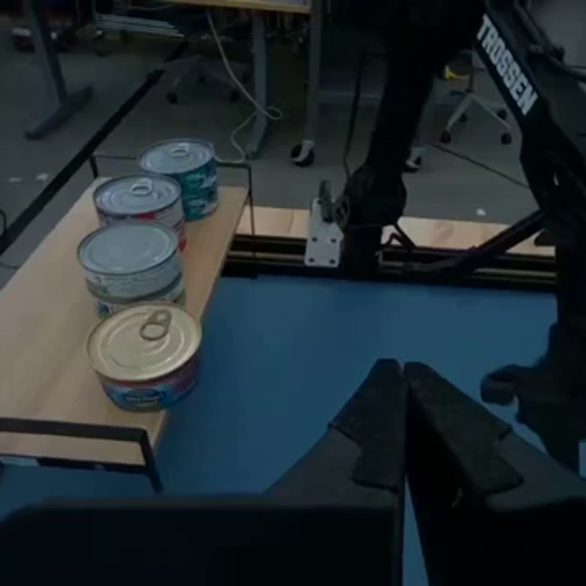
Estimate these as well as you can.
The camera is staying still. Which way should the silver-lidded tin at (179, 157) move so it's centred from side to side in the photo? Format: JSON
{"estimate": "right"}
Must the lid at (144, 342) go left or right to be in the horizontal centre of the picture? Format: JSON
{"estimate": "right"}
Is the lid thinner than 18 cm in width? Format: JSON
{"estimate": true}
Vertically in the frame, which direction is the lid from the silver-lidded tin at (179, 157): down or up? Format: JSON
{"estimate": "down"}
